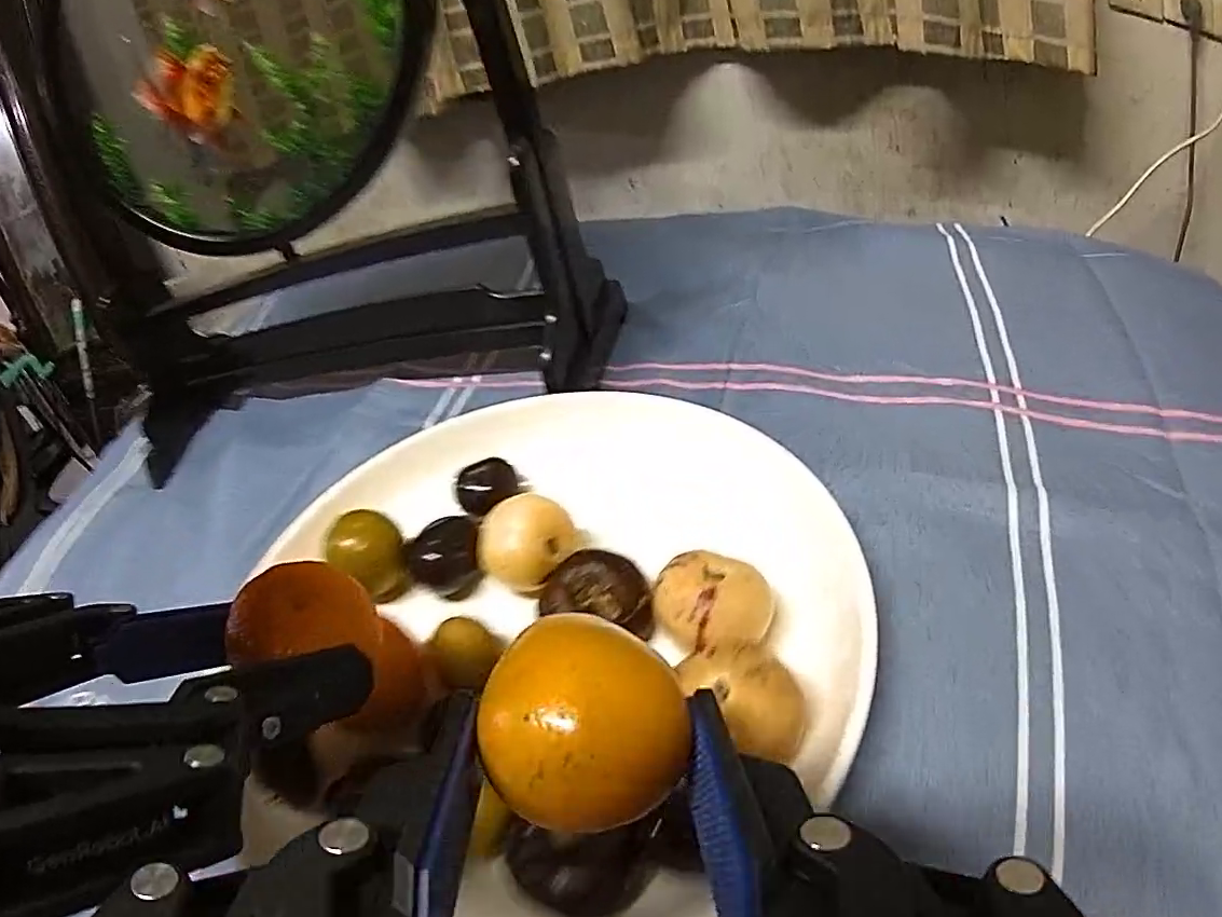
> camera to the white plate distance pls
about 27.8 cm
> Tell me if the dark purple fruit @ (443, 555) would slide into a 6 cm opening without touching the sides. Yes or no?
yes
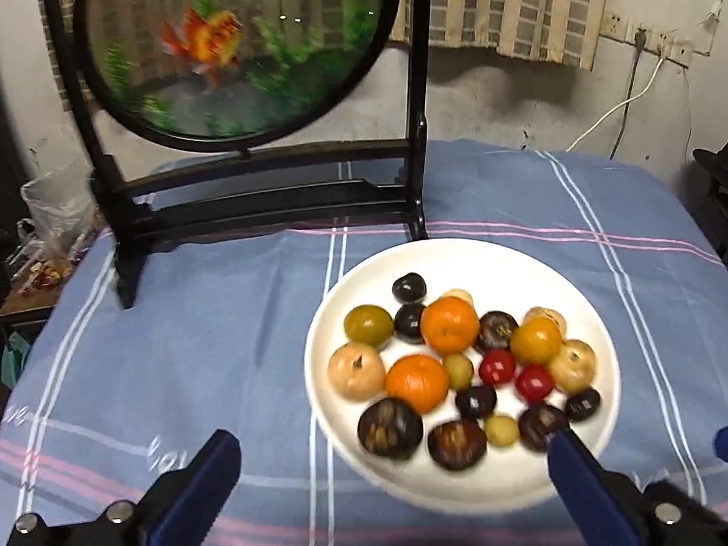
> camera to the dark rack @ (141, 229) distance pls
about 37.9 cm
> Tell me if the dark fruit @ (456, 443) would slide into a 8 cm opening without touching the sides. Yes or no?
yes
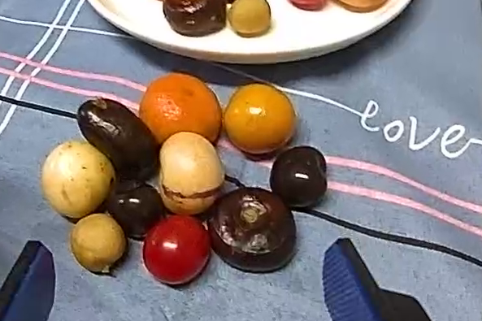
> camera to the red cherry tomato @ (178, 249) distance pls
about 21.9 cm
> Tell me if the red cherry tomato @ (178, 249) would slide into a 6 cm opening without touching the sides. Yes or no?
yes
